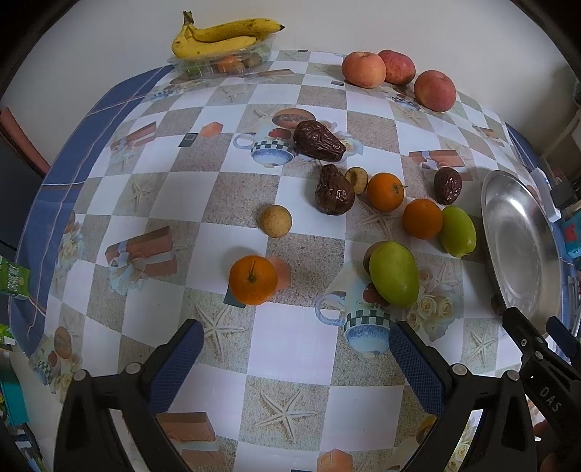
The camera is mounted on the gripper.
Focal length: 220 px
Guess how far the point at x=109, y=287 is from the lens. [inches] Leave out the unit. 6.8
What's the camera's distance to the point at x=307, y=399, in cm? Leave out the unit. 15.0
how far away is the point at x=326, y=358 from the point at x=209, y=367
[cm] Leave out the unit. 9.6
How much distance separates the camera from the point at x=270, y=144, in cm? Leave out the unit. 22.7
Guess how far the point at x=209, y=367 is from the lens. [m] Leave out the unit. 0.157
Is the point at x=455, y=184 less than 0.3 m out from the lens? yes
